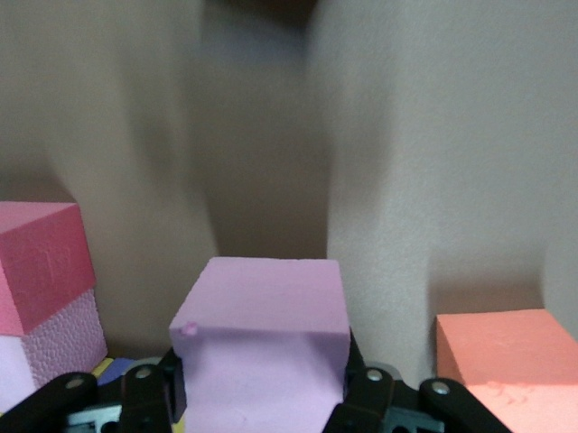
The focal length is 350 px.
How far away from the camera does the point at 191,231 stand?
0.222 metres

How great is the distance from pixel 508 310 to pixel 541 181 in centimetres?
7.9

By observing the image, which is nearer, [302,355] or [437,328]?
[302,355]

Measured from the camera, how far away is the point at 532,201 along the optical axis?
188 mm

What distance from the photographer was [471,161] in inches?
7.30

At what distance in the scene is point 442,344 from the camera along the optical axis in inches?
8.11

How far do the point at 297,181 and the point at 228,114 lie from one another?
0.054 metres

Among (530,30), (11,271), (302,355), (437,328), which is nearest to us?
(302,355)

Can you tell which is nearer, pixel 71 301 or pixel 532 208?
pixel 532 208

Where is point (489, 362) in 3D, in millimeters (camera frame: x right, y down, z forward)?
(99, 72, 175)

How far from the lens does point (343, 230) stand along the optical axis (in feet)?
0.681

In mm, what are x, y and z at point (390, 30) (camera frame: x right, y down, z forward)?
(49, -94, 172)

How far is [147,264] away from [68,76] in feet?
0.405

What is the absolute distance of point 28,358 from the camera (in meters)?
0.200

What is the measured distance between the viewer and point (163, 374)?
11.5cm

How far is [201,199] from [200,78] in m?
0.070

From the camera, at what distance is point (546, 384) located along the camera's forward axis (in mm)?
158
